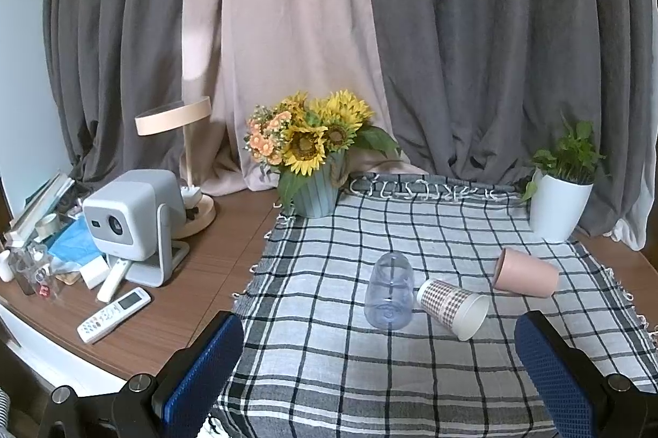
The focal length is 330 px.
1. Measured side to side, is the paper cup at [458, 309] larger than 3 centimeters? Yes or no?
yes
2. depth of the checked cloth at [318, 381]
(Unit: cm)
38.3 centimeters, roughly.
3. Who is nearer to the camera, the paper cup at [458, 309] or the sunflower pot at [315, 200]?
The paper cup is closer.
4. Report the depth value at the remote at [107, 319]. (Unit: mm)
Close to 396 millimeters.
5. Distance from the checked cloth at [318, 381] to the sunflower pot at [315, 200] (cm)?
Estimated: 42.1 centimeters.
